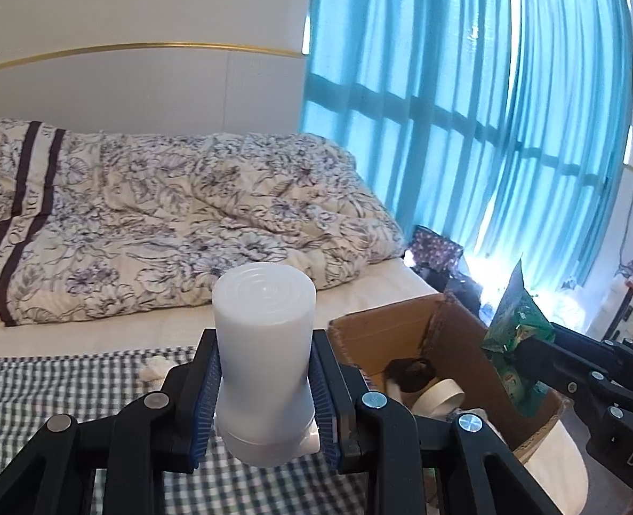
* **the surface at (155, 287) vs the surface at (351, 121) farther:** surface at (351, 121)
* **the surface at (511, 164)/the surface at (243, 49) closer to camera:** surface at (243, 49)
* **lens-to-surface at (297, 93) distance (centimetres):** 128.6
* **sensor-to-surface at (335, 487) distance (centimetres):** 34.9
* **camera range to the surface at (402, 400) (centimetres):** 47.7
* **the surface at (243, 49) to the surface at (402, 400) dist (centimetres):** 129.4
